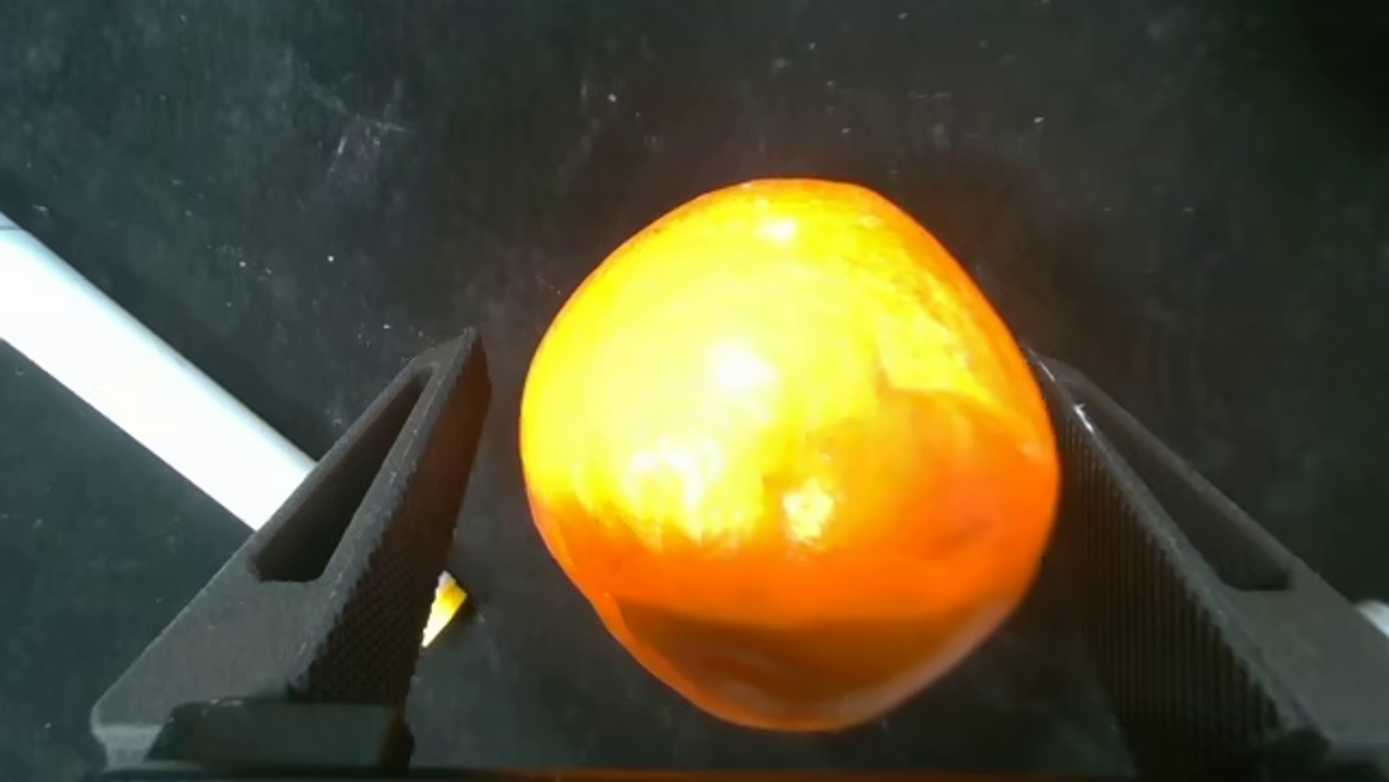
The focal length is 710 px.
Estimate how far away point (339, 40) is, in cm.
12.9
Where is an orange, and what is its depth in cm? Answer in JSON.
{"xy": [788, 446], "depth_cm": 7.1}
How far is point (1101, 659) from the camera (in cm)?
9.3
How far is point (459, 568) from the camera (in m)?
0.15
